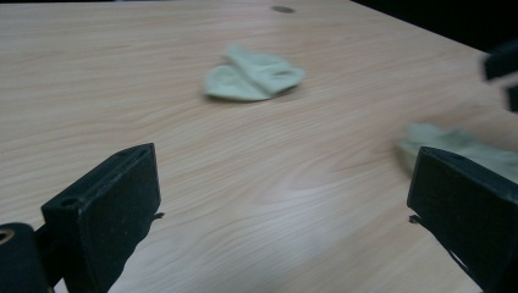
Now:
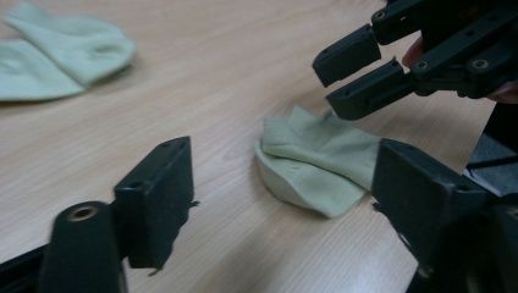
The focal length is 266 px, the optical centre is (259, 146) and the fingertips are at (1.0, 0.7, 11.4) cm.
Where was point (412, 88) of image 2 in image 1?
out of view
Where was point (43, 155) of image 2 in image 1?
[252, 132]
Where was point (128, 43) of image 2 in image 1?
[301, 70]
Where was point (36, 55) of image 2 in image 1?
[239, 75]
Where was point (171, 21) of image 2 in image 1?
[315, 61]
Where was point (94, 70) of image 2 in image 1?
[278, 85]
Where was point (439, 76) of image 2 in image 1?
out of view
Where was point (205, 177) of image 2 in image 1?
[361, 161]
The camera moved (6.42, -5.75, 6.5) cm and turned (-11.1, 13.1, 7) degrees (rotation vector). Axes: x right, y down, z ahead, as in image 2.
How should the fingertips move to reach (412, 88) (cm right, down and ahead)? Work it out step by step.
In image 1: out of view, so can't triangulate
Depth by eye ≈ 13.6 cm
Right of the camera = (x - centre x) * depth / focal length = (412 - 259) * 13.6 / 266 = 7.8 cm
Down from the camera = (y - centre y) * depth / focal length = (88 - 146) * 13.6 / 266 = -3.0 cm
From the fingertips = (right, down, depth) - fingertips = (7.8, -3.0, 13.6) - (1.0, 0.7, 11.4) = (6.8, -3.7, 2.2) cm
Would closing now pinch that exact spot? no
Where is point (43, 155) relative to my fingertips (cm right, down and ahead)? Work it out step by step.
In image 1: (252, 132)
Lens distortion: small
Corrected for the turn = (252, 132) rotated by (11.1, -13.1, -7) degrees = (183, 83)
Disparity in x = 183 - 43 = 140 px
Pixels from centre = 183 - 259 = -76 px
Depth = (focal length * move right - pixels from centre * move ahead) / disparity = (266 * 6.42 - (-76) * 6.5) / 140 = (1707.72 - (-494)) / 140 = 2201.72 / 140 = 15.7 cm
Right of the camera ≈ -12.9 cm
Down from the camera ≈ 0.5 cm
From the fingertips = (right, down, depth) - fingertips = (-12.9, 0.5, 15.7) - (1.0, 0.7, 11.4) = (-13.9, -0.2, 4.3) cm
Would closing now pinch that exact spot? no
